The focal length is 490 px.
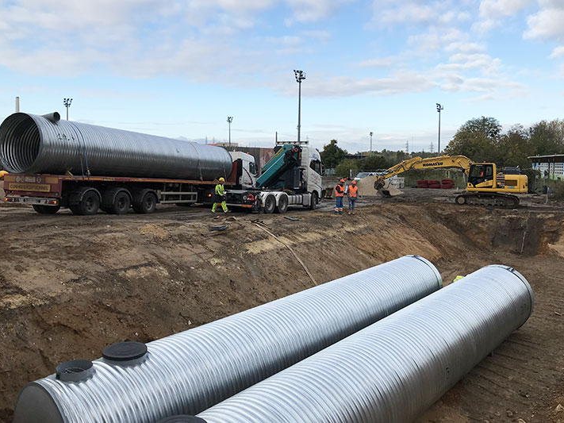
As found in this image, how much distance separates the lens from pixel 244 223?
16.8 m

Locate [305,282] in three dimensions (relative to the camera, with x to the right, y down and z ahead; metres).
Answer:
(0.70, 2.10, 14.50)

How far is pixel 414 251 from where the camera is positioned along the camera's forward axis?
807 inches

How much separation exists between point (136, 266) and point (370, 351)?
6.81 meters

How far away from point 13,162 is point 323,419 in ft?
53.9

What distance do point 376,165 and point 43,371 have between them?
6361 cm

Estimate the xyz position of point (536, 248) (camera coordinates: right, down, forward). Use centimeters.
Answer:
(1197, 172, 2308)

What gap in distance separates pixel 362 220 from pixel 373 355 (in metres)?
15.5

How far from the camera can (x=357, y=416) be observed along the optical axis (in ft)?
16.7

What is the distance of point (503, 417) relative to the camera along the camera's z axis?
25.4 ft

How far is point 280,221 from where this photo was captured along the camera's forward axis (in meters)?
18.7

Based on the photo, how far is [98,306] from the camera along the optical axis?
30.4 ft

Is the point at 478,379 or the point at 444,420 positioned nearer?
the point at 444,420

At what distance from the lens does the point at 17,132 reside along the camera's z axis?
56.5 ft

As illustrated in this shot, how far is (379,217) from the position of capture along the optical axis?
2242 cm

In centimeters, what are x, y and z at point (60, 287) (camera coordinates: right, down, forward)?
(-421, 145, 923)

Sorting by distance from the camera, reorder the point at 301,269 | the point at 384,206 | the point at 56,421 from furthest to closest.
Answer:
1. the point at 384,206
2. the point at 301,269
3. the point at 56,421

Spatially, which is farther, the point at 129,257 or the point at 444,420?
the point at 129,257

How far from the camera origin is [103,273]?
33.9 feet

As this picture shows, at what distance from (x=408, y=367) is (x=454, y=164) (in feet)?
85.4

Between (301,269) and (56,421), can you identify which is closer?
(56,421)

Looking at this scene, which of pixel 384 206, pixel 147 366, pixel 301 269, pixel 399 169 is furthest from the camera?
pixel 399 169

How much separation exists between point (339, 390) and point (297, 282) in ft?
30.0
